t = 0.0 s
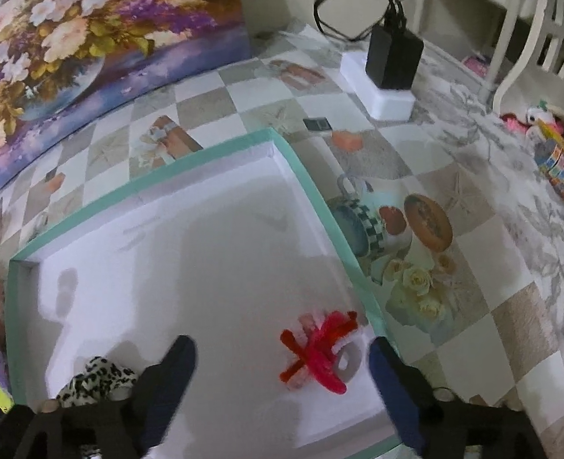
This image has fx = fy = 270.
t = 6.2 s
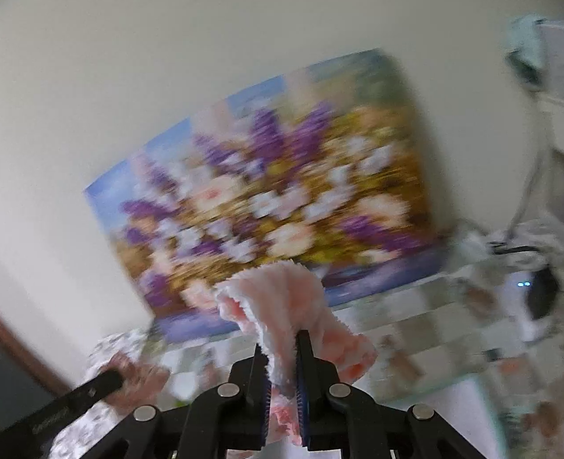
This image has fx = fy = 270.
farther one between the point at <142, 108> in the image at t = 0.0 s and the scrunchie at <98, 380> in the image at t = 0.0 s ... The point at <142, 108> in the image at t = 0.0 s.
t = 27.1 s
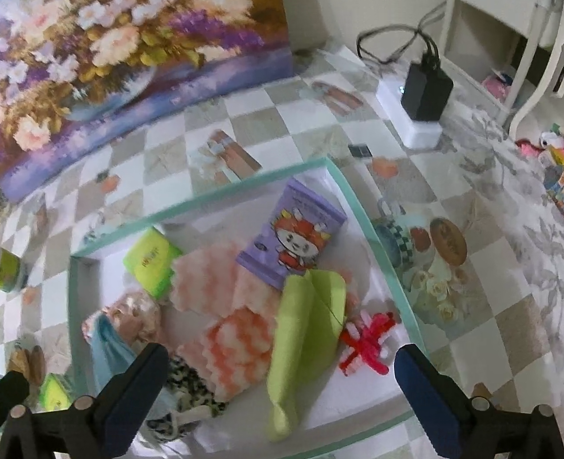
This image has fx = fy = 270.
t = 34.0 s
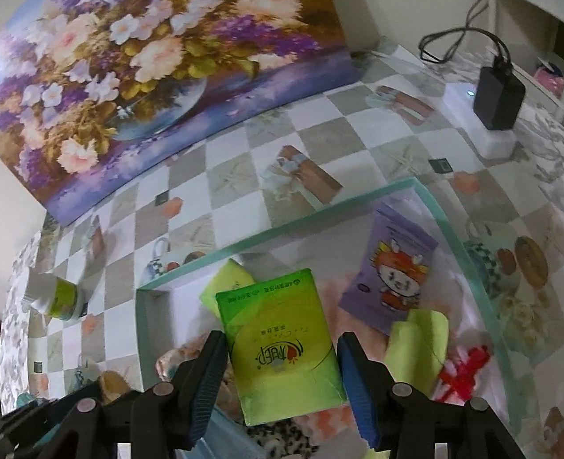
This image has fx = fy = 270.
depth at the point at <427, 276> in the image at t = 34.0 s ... 0.200 m.
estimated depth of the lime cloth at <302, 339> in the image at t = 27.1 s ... 0.153 m.
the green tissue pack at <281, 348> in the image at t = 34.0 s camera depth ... 0.106 m.
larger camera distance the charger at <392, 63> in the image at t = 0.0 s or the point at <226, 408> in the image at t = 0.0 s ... The charger at <392, 63> in the image at t = 0.0 s.
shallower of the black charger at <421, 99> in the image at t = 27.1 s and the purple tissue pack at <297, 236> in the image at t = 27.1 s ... The purple tissue pack.
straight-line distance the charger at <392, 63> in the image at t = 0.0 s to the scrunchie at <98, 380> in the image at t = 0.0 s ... 0.349 m.
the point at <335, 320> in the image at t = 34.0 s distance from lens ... 0.165 m.
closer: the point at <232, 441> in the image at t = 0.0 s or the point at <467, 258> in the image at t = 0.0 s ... The point at <232, 441> in the image at t = 0.0 s.
